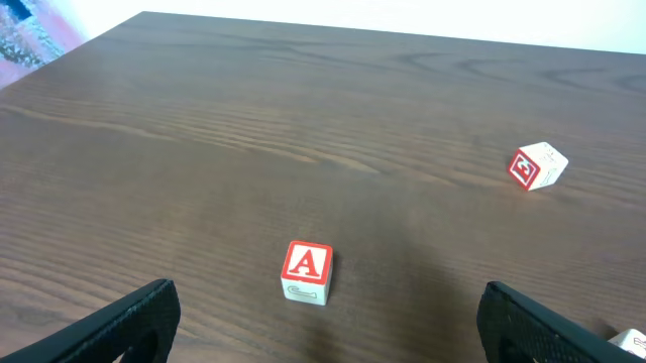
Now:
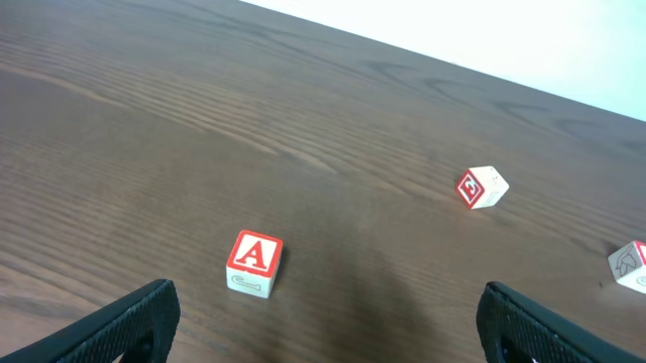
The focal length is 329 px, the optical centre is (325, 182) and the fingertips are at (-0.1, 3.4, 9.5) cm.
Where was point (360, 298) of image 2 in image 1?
[418, 297]
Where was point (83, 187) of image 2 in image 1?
[147, 218]
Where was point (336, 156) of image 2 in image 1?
[376, 156]
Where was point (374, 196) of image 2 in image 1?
[420, 190]
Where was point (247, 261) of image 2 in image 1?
[300, 270]
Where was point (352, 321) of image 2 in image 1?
[413, 320]
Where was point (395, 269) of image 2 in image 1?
[451, 263]
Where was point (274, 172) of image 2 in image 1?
[316, 181]
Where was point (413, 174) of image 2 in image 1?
[458, 163]
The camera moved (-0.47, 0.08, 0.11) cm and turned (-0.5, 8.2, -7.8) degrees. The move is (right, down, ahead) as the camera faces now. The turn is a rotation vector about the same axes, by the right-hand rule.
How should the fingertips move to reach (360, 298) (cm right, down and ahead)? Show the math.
In image 1: (418, 297)
Lens distortion: small
Without the rotation = (418, 297) rotated by (0.5, -8.2, 7.8) degrees = (353, 299)
Parallax in x = 353 - 360 = -7 px, too small to triangulate
Depth by eye ~ 24.0 cm
Right of the camera = (x - centre x) * depth / focal length = (360 - 325) * 24.0 / 329 = 2.6 cm
Down from the camera = (y - centre y) * depth / focal length = (298 - 182) * 24.0 / 329 = 8.5 cm
Offset = (right, down, depth) - fingertips = (2.6, 8.5, 24.0) - (-0.1, 3.4, 9.5) = (2.7, 5.1, 14.5) cm
Is that point where the fingertips would close? no
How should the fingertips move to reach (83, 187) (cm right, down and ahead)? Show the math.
In image 1: (147, 218)
Lens distortion: small
Without the rotation = (147, 218) rotated by (0.5, -8.2, 7.8) degrees = (77, 188)
Parallax in x = 77 - 83 = -6 px, too small to triangulate
Depth by eye ~ 25.8 cm
Right of the camera ~ -19.2 cm
Down from the camera ~ 0.4 cm
Offset = (right, down, depth) - fingertips = (-19.2, 0.4, 25.8) - (-0.1, 3.4, 9.5) = (-19.1, -3.0, 16.3) cm
Is that point where the fingertips would close? no
